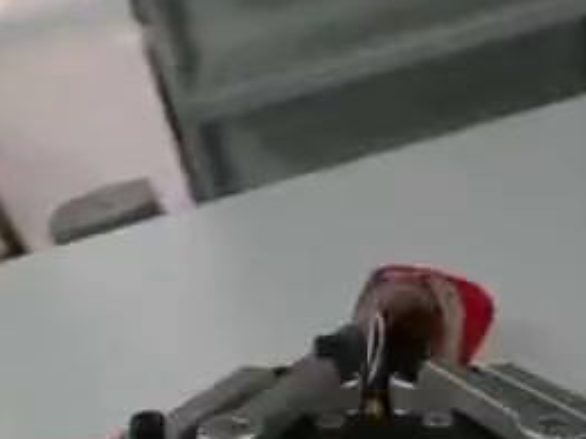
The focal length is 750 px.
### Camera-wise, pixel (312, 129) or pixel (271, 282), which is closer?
pixel (271, 282)

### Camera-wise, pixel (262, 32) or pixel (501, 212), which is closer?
pixel (501, 212)

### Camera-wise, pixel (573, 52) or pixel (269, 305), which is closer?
pixel (269, 305)

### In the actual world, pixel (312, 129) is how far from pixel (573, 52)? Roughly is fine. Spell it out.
sixty-three centimetres

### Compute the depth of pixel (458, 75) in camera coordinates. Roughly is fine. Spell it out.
one hundred sixty-six centimetres

